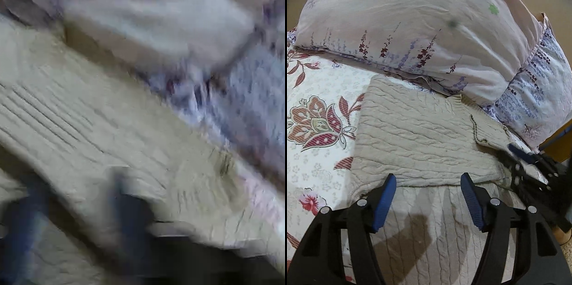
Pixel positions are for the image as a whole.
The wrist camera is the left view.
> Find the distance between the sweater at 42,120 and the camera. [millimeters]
177 millimeters
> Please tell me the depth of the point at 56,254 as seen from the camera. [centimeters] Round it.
13 centimeters
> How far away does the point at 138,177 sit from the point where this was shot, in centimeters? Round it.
19 centimeters
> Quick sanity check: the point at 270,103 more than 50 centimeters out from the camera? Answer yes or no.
no
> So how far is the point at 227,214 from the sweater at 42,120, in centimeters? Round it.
16 centimeters
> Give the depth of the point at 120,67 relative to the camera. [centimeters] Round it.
23 centimeters
